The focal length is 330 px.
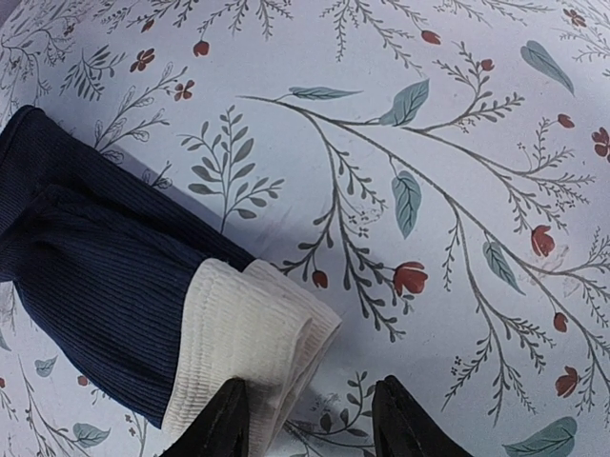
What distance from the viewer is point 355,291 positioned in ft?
0.35

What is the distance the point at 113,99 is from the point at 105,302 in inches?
4.46

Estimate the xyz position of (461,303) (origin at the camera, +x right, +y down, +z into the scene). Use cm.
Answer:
(5.2, 2.6, 9.9)

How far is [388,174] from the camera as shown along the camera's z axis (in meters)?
0.11

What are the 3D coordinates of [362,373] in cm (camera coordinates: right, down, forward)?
(1.9, 5.0, 10.1)

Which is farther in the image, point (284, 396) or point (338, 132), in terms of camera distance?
point (338, 132)

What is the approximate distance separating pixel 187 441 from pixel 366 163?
103 millimetres

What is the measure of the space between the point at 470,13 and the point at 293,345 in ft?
0.53

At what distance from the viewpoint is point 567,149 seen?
0.10 metres

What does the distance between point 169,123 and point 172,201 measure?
4.2 cm

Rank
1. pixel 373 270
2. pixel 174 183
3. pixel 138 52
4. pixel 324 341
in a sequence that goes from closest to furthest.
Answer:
pixel 324 341
pixel 373 270
pixel 174 183
pixel 138 52

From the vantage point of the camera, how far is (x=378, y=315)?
0.340 ft

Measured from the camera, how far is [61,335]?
0.326 feet

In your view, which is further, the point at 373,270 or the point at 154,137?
the point at 154,137

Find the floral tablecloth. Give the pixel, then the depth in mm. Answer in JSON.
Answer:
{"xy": [457, 143], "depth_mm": 110}

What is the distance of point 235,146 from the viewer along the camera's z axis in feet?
0.41

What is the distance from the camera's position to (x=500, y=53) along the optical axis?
113mm

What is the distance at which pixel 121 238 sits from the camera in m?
0.11
